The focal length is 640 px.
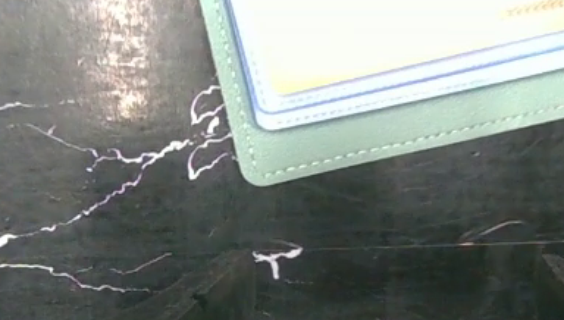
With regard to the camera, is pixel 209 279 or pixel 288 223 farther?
pixel 288 223

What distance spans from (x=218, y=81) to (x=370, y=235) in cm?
5.3

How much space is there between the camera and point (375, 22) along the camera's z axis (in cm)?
14.9

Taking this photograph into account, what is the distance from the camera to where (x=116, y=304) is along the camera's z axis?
6.30 inches

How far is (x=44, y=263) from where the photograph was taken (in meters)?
0.16

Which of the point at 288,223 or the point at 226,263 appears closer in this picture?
the point at 226,263

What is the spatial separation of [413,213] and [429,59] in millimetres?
40

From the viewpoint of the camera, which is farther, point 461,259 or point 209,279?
point 461,259

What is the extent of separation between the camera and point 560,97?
153 millimetres

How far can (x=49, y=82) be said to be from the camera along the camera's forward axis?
15.2 centimetres

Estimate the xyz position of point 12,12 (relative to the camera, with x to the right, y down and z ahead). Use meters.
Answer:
(-0.056, -0.031, 0.150)

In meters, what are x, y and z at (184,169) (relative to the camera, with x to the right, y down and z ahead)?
(-0.022, 0.002, 0.157)

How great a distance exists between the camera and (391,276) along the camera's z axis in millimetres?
164

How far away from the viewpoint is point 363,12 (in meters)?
0.15

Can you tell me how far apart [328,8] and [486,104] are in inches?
1.77

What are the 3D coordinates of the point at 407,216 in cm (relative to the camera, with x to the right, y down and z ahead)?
(3.3, 1.5, 16.2)

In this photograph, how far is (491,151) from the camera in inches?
6.33

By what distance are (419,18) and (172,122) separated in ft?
0.20

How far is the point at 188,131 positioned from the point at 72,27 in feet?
0.11

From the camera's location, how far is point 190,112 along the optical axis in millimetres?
155

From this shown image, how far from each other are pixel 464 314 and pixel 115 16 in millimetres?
114
